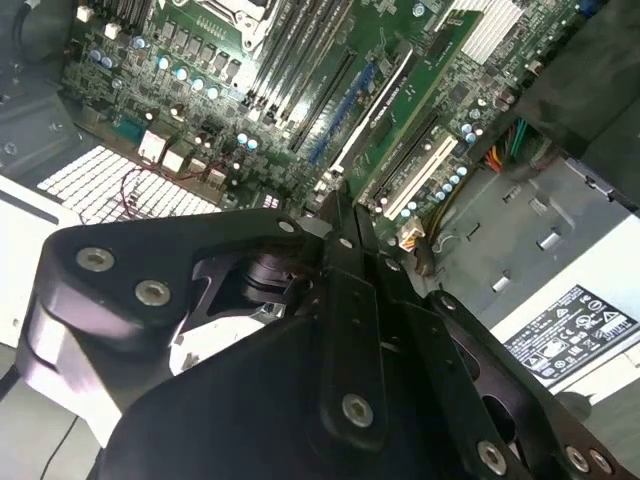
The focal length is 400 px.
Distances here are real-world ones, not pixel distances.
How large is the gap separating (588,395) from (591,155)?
437 mm

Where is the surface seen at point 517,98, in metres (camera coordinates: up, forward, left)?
(0.105, 0.298, -0.151)

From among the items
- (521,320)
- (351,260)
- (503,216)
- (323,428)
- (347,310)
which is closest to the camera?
(323,428)

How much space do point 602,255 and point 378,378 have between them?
0.189m

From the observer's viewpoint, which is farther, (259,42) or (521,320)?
(259,42)

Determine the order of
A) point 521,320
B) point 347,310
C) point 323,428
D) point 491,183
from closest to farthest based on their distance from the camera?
point 323,428
point 347,310
point 521,320
point 491,183

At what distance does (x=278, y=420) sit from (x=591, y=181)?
0.755 feet

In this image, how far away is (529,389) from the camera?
0.321 feet

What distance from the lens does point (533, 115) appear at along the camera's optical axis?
0.256m

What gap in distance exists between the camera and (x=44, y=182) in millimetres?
246

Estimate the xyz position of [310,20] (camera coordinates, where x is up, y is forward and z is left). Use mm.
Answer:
(154, 281, 6)

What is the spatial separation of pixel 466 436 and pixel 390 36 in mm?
283

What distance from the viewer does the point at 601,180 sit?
214 millimetres

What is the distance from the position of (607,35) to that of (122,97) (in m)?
0.341

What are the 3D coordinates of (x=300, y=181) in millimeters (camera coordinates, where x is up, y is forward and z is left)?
(49, 351, 16)

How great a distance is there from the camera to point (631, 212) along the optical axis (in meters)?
0.192

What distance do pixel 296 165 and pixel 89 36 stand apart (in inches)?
7.29

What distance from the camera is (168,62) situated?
29.9 cm

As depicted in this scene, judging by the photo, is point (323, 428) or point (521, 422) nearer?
point (323, 428)

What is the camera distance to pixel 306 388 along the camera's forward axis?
0.237 feet

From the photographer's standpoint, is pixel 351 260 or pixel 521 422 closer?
pixel 521 422

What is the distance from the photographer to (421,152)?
0.330 metres

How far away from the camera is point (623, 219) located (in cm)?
19.4
